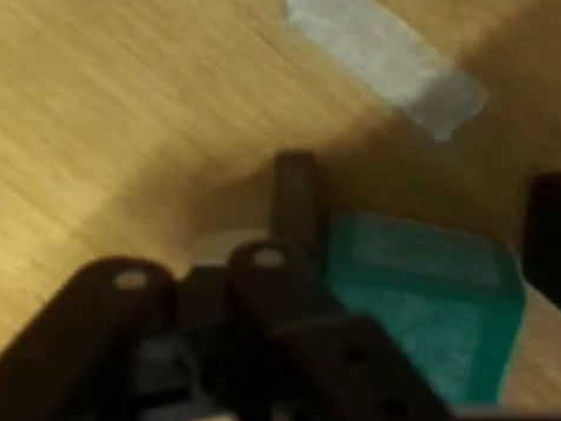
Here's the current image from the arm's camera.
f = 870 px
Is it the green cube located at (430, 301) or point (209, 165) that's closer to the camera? the green cube located at (430, 301)
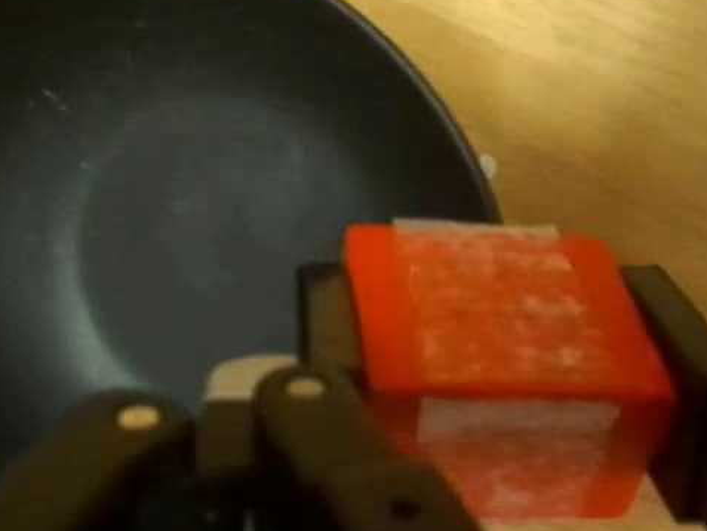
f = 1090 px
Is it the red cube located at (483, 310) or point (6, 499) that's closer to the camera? point (6, 499)
